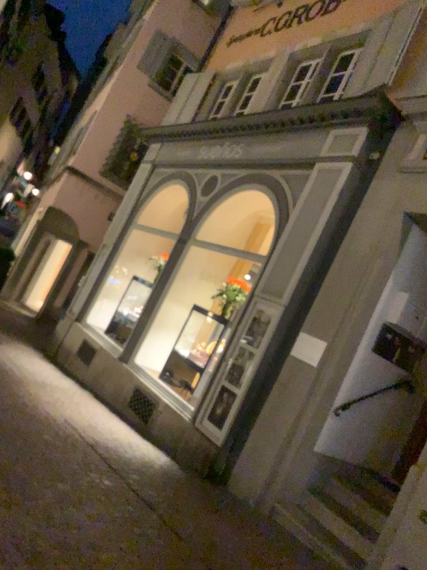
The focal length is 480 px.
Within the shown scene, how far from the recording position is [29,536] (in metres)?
2.44

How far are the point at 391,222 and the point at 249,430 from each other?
2.50 metres

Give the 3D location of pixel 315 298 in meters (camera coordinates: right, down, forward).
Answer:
(1.07, 0.20, 4.99)

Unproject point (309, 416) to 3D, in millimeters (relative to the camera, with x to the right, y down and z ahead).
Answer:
(903, 1288, 4492)

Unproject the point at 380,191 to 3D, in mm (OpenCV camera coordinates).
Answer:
(1682, -878, 4809)

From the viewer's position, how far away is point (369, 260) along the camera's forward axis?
463 centimetres

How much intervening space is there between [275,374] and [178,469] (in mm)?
1415

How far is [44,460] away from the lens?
11.7 feet

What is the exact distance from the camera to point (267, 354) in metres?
4.96

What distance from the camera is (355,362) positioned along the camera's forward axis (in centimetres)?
469

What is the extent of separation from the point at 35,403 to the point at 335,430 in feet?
10.0

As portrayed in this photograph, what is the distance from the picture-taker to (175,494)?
13.3ft

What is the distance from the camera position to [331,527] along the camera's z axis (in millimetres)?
4125

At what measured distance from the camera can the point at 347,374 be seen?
4.63 m

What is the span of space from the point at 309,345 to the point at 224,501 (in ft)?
5.48

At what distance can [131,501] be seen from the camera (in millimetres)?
3508
